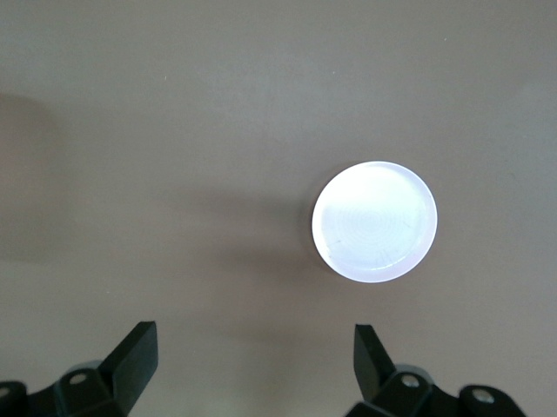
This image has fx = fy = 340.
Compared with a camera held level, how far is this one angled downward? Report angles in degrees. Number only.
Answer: 79
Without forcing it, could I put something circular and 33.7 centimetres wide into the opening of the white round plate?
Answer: No.
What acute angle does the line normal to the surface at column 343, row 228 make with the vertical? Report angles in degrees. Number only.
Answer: 2
